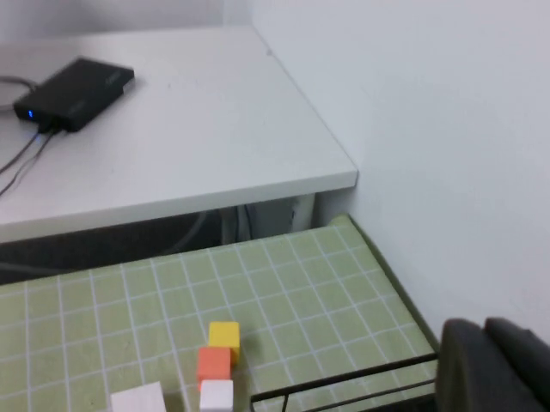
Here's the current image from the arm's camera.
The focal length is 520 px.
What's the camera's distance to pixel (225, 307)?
approx. 59.6 centimetres

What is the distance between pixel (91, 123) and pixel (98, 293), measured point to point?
approx. 32.3 centimetres

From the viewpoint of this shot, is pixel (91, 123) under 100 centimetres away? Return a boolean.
true

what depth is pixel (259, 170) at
approx. 74.8 centimetres

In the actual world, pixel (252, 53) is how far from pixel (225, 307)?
approx. 58.9 centimetres

